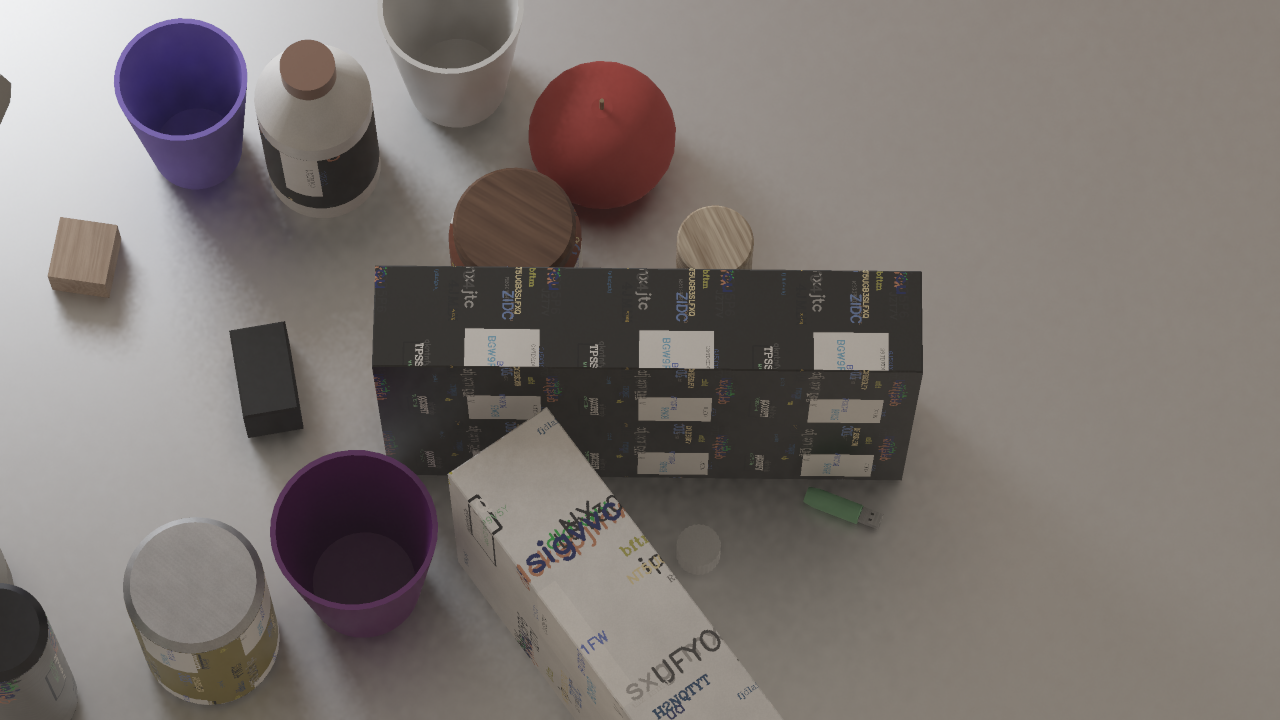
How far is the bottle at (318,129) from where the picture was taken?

The camera sees the bottle at (318,129) at a depth of 2.30 meters.

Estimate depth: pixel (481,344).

In camera coordinates, pixel (481,344) has a depth of 2.19 meters.

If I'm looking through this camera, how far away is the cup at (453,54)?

The scene depth at the cup at (453,54) is 2.43 meters.

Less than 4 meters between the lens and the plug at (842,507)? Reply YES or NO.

YES

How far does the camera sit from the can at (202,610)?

From the viewpoint of this photo, the can at (202,610) is 2.21 meters away.

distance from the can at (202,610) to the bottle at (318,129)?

Straight-line distance, the can at (202,610) to the bottle at (318,129): 0.28 meters.

